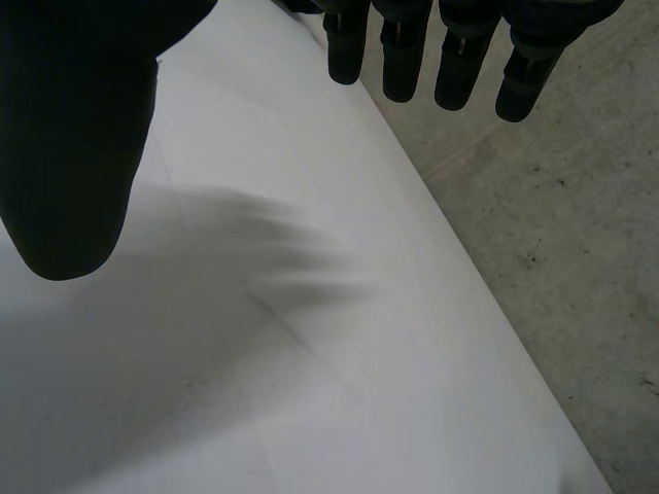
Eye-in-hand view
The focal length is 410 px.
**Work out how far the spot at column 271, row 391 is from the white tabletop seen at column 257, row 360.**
1.4 cm

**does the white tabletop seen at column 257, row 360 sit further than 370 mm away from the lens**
no

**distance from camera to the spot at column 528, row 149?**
61.0 cm

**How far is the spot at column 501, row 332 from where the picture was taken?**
53.2 cm

